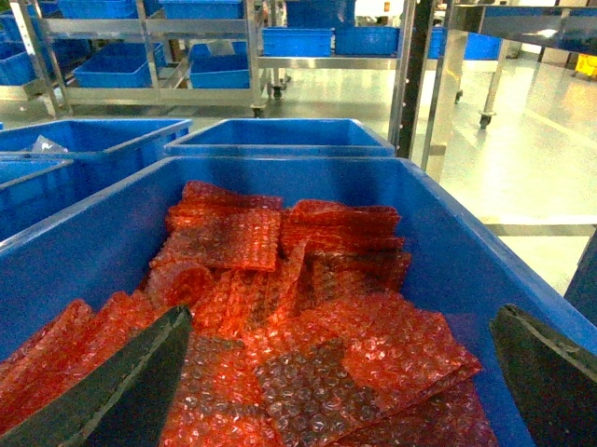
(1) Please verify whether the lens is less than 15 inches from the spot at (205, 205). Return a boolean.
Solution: False
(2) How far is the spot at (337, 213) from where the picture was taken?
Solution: 18.0 inches.
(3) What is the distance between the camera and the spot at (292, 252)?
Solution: 16.3 inches.
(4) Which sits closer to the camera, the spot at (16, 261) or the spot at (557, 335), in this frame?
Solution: The spot at (557, 335).
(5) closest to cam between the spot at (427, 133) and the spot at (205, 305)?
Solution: The spot at (205, 305).
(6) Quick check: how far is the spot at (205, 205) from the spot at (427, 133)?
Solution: 21.2 inches.
